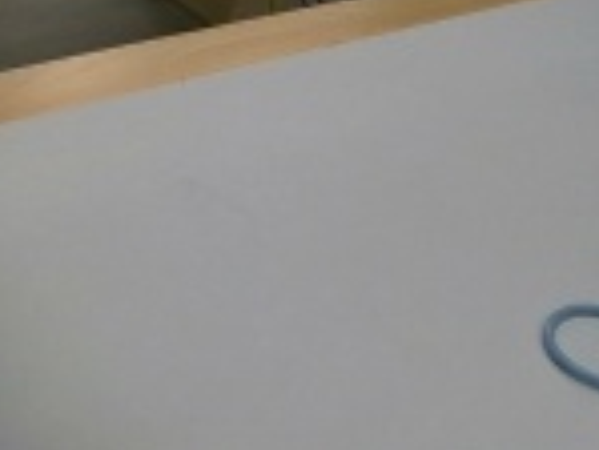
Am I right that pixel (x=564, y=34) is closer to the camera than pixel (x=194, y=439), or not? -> nope
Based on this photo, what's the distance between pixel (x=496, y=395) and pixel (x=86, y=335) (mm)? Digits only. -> 161
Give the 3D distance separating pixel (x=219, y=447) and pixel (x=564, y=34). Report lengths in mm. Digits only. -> 439
